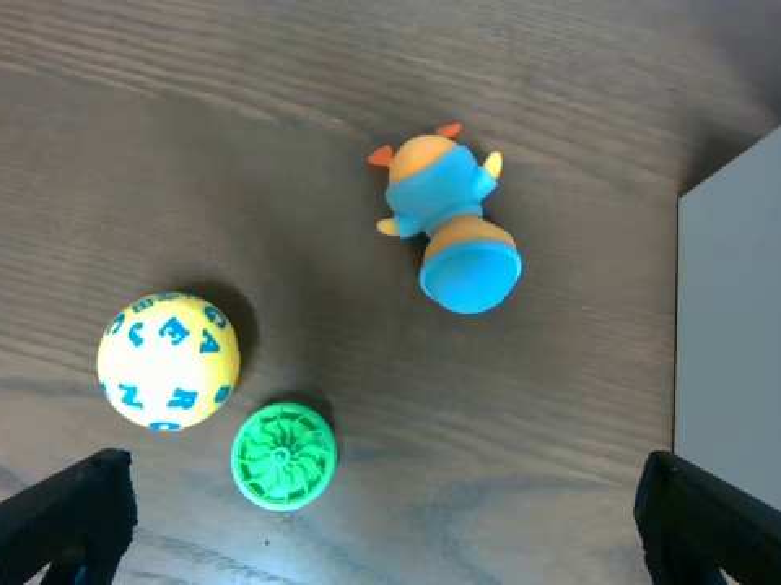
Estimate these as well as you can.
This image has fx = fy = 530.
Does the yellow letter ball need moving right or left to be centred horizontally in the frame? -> right
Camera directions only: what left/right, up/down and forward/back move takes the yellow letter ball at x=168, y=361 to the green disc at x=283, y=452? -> 4.6 centimetres to the right / 4.8 centimetres down / 2.6 centimetres forward
